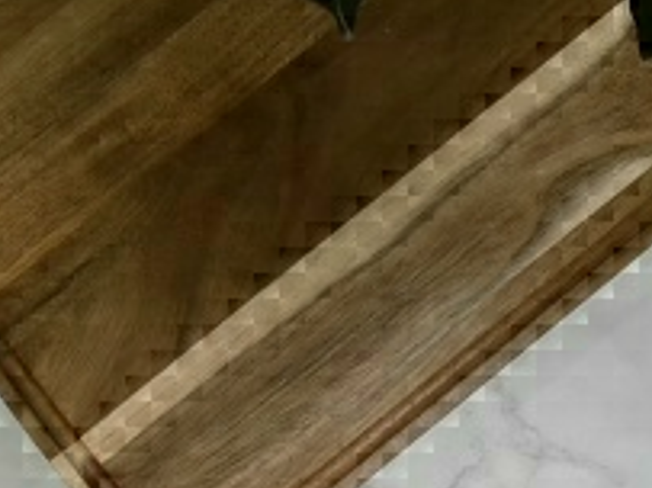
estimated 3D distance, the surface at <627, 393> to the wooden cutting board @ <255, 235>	17.5 centimeters
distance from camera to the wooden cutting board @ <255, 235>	43.1 centimeters
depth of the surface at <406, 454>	43.3 centimeters
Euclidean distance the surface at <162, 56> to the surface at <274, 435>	17.5 centimeters
